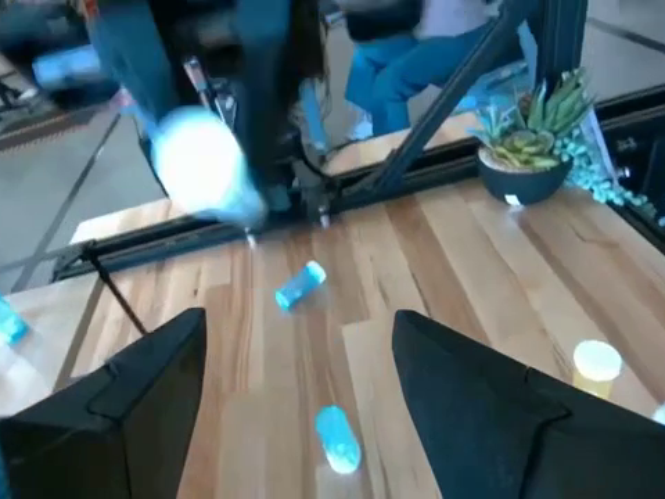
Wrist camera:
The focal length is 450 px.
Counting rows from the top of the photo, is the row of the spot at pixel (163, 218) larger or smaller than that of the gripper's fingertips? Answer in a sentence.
The row number is smaller for the spot at pixel (163, 218).
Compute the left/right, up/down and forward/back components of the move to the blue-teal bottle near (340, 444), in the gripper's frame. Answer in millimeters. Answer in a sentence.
It's 45 mm right, 198 mm down and 175 mm forward.
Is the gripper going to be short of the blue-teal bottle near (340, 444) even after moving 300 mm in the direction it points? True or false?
False
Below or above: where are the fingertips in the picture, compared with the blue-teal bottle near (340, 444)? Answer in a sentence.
In the picture, the fingertips are above the blue-teal bottle near (340, 444).
